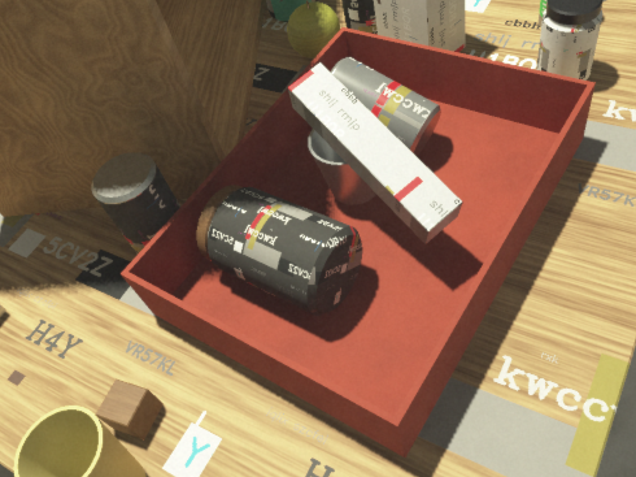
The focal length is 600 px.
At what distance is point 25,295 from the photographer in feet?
2.22

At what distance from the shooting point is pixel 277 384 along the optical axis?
1.797 ft

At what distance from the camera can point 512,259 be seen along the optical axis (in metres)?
0.56

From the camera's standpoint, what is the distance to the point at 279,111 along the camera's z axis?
0.68 m

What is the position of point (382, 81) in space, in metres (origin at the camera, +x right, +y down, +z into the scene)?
(0.069, -0.168, 0.648)

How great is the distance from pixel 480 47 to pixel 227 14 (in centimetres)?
38.0

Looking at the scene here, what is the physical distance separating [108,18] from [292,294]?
0.29 metres

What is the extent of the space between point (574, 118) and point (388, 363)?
0.29m

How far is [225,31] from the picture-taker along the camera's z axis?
887 millimetres

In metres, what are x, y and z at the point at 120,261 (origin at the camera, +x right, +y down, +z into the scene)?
(-0.224, 0.027, 0.679)

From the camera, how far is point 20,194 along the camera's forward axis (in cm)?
72.7

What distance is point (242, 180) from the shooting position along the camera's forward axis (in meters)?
0.67

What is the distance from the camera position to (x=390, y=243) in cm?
61.8

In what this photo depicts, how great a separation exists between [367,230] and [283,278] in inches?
5.42

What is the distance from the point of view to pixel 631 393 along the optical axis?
4.113ft

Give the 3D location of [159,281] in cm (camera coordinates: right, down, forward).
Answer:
(-16.2, 4.4, 60.9)

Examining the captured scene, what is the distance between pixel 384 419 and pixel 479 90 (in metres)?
0.41
